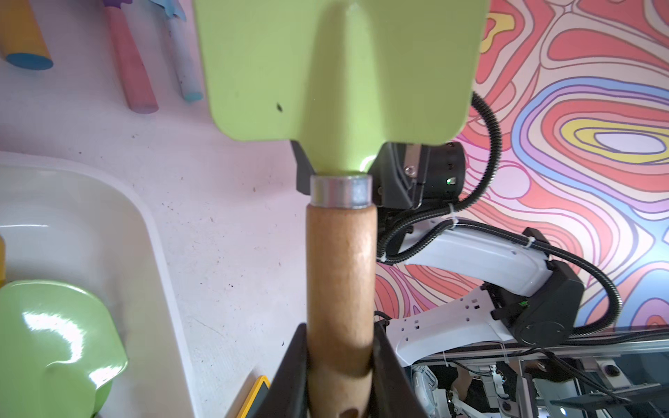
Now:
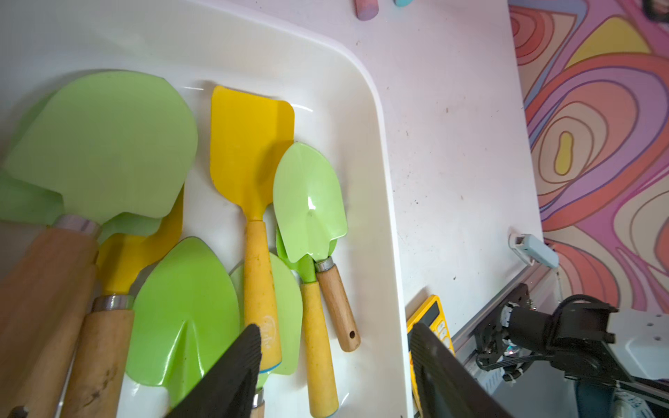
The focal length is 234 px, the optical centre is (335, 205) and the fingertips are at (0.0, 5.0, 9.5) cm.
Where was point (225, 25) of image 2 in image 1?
out of view
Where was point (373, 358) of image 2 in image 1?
out of view
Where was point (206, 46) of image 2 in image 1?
out of view
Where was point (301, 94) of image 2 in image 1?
[34, 210]
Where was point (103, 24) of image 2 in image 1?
out of view
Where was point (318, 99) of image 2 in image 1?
[62, 211]
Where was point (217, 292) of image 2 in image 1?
out of view
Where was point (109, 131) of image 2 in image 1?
out of view
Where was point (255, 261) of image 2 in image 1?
out of view
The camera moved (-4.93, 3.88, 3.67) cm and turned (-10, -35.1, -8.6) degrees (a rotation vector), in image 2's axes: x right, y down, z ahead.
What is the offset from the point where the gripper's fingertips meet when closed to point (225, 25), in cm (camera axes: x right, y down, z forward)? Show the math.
Same point in image 1: out of view, so can't triangulate
Depth ≈ 14.7 cm
Right of the camera ≈ -6.9 cm
Down from the camera ≈ -10.6 cm
Offset = (right, down, depth) - fingertips = (-6.9, -10.6, 14.7) - (0.0, 5.0, 9.5) = (-6.9, -15.6, 5.2) cm
Between the fingers? no
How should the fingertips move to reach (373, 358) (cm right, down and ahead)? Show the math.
Same point in image 1: out of view, so can't triangulate
Depth ≈ 22.2 cm
Right of the camera ≈ 3.6 cm
Down from the camera ≈ 13.6 cm
Offset = (right, down, depth) - fingertips = (3.6, 13.6, 22.2) - (0.0, 5.0, 9.5) = (3.6, 8.6, 12.7) cm
Between the fingers? no
